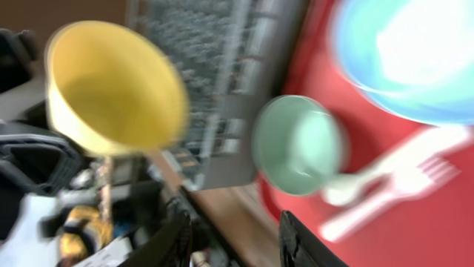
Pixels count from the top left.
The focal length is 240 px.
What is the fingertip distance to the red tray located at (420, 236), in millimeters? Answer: 225
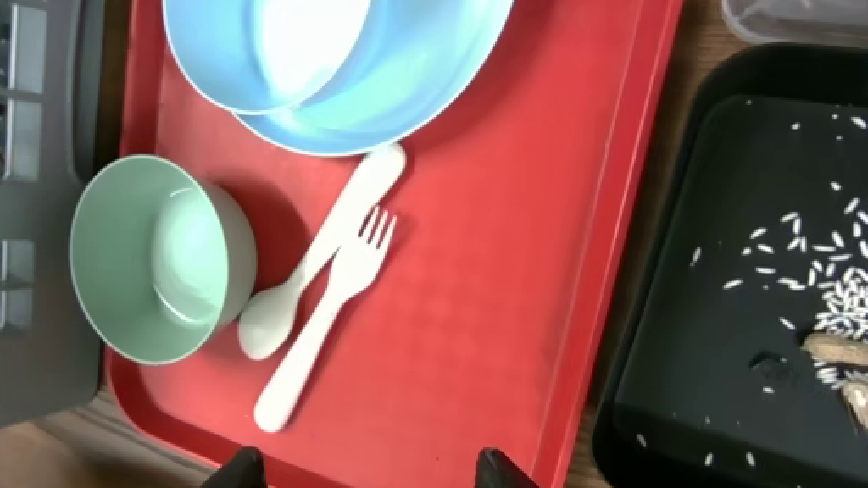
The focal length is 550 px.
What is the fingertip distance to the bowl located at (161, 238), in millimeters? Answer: 303
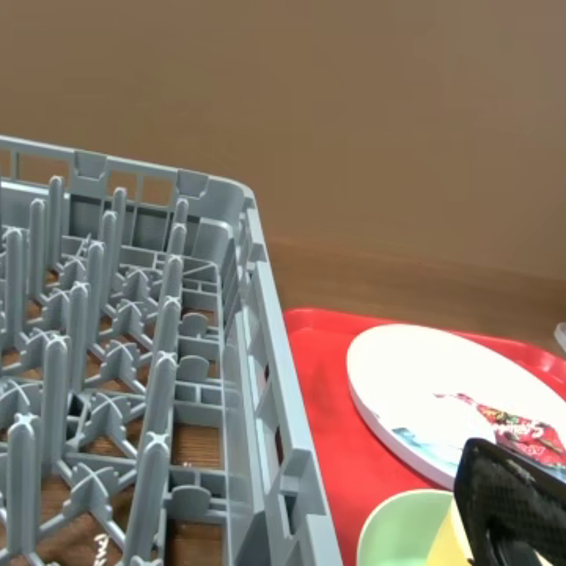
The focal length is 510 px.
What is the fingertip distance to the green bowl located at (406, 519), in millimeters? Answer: 217
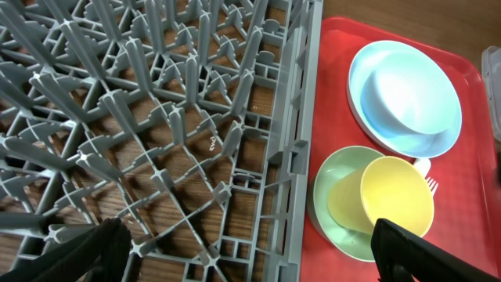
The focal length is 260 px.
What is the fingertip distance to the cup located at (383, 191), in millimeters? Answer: 228
